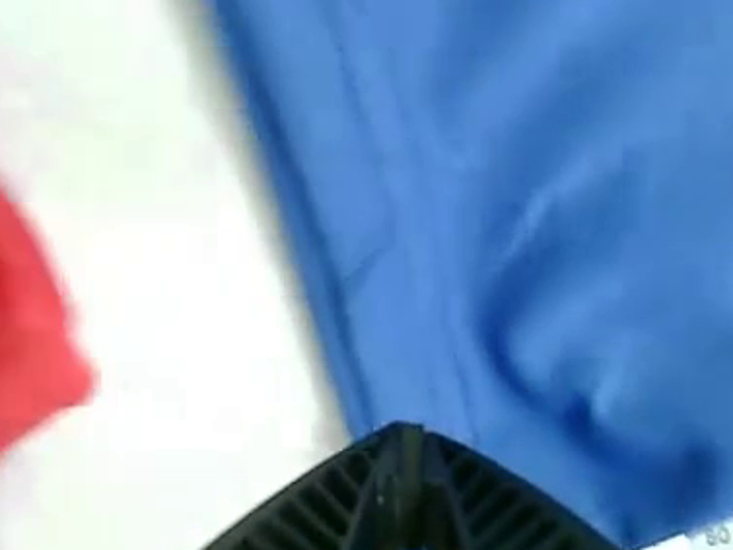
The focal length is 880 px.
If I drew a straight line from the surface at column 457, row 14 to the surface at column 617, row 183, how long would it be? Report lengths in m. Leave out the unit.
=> 0.042
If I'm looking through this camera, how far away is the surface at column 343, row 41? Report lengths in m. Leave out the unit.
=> 0.154
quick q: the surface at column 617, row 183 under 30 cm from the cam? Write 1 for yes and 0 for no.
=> 1
